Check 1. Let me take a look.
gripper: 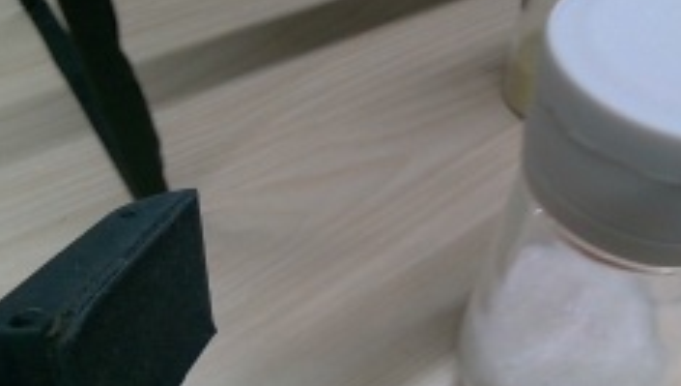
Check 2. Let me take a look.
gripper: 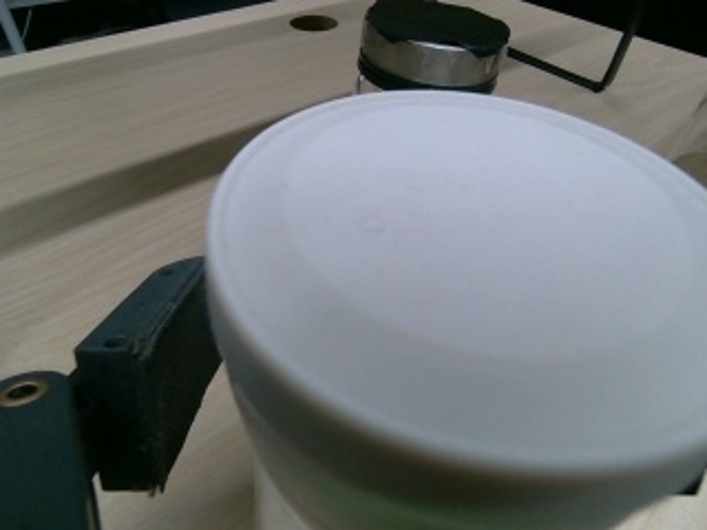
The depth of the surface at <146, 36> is 45 centimetres.
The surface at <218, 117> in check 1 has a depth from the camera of 32 centimetres.
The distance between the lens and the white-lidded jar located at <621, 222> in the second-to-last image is 12 centimetres.
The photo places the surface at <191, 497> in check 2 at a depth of 16 centimetres.
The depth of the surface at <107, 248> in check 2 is 24 centimetres.
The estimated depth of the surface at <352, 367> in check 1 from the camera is 23 centimetres.
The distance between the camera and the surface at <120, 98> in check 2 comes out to 36 centimetres.
